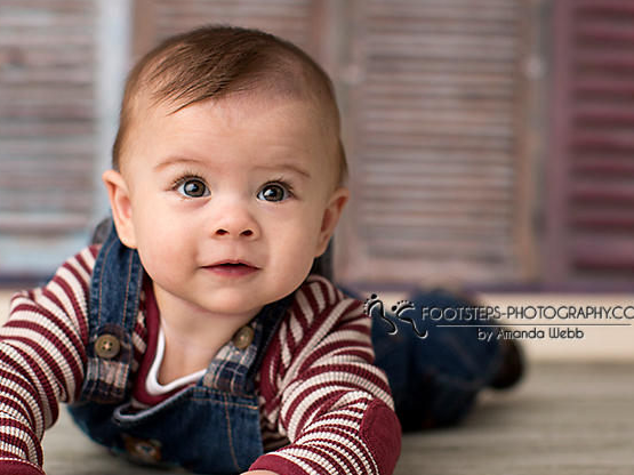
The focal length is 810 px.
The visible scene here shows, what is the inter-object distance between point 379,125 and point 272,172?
62.1 inches

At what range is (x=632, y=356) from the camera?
197cm

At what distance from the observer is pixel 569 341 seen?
1.98 m

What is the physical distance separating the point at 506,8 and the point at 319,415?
178 cm

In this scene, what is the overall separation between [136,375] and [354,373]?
0.20 m

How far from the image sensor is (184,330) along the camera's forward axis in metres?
0.73

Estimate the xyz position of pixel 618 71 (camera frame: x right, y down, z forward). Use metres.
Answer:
(0.80, -0.44, 2.22)

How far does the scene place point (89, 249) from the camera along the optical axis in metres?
0.79

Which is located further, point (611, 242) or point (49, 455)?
point (611, 242)

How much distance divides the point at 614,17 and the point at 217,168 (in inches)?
74.3

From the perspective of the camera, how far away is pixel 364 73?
2.19m

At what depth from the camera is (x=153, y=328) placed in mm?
739

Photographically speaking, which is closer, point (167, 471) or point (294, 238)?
point (294, 238)

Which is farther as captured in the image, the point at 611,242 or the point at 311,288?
the point at 611,242

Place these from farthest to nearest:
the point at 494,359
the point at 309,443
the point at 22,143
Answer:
the point at 22,143
the point at 494,359
the point at 309,443

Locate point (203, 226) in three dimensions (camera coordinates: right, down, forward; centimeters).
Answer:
(-9, -1, 64)

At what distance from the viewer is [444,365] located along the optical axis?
1.06 metres

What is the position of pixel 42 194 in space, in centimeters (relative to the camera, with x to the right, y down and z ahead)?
(-70, -11, 207)

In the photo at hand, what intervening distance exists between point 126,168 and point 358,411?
0.28 metres

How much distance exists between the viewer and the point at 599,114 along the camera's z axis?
220 cm

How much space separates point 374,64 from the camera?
2196mm

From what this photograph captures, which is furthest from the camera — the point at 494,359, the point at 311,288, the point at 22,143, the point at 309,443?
the point at 22,143

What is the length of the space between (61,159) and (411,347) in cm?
134
